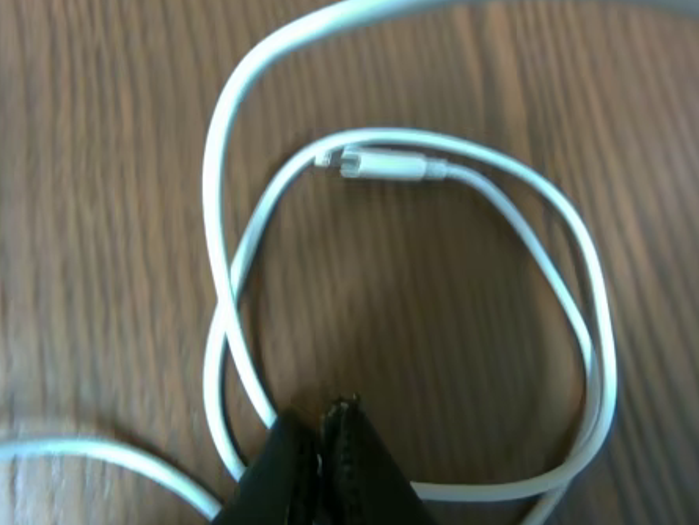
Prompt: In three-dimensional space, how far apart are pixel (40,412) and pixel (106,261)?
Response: 0.031 metres

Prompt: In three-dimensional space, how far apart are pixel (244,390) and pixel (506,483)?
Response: 0.066 metres

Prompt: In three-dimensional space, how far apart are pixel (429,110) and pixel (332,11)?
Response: 0.037 metres

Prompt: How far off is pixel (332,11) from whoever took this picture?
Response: 0.133 metres

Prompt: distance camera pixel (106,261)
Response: 0.101 metres

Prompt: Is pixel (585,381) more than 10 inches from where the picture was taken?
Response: No

